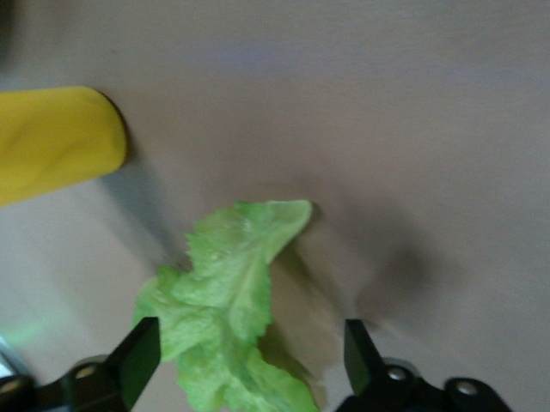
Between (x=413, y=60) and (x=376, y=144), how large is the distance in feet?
0.094

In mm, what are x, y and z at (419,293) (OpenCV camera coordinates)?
(56, 34, 130)

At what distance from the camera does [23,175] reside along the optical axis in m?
0.137

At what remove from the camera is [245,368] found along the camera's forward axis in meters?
0.159

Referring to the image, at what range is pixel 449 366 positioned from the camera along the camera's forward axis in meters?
0.136

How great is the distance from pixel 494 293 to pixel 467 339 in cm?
2.4

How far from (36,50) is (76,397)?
188 millimetres

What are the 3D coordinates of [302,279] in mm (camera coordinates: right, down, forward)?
(12, 34, 156)

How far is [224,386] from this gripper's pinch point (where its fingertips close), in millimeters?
66

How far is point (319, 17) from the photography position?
0.363 ft

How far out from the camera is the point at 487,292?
118 mm

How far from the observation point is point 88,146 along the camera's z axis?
158mm

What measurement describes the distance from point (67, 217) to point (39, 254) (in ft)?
0.264

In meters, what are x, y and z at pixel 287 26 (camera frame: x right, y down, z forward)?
(0.004, -0.064, 0.117)

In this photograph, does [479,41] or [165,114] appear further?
[165,114]

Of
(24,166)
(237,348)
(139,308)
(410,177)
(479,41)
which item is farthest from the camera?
(139,308)

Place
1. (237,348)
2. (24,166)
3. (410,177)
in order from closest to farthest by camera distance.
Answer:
(410,177) < (24,166) < (237,348)

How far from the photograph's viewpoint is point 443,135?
106 millimetres

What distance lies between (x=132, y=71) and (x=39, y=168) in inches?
2.41

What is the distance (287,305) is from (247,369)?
1.41 inches

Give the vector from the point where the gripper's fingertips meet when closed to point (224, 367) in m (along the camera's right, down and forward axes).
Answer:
(-0.019, 0.032, 0.025)

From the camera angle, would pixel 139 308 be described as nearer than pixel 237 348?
No

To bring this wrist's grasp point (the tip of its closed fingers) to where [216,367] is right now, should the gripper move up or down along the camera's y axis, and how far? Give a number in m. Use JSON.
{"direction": "down", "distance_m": 0.034}

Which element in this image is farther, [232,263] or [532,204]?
[232,263]

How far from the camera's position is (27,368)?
17.55 inches

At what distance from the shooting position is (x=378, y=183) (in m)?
0.122

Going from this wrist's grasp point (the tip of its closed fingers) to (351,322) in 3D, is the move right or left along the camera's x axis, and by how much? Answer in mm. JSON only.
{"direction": "right", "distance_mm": 42}
